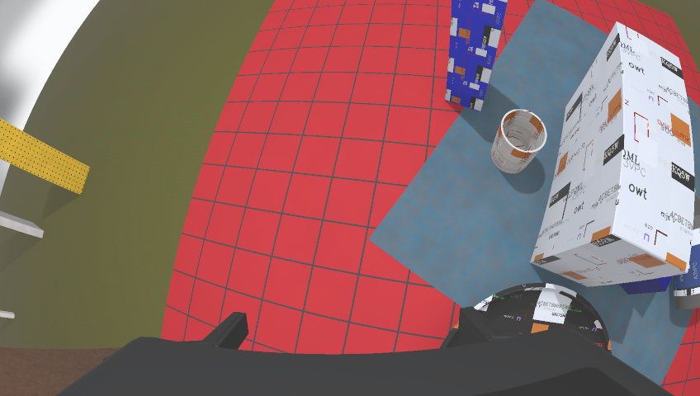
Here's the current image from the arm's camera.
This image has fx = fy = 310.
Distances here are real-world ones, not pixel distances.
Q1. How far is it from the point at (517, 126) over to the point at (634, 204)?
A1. 0.173 m

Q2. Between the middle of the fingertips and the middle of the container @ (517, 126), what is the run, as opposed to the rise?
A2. 0.204 m

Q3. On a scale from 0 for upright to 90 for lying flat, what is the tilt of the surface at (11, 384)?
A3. 0 deg

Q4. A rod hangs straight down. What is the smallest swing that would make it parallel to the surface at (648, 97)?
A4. 90 deg

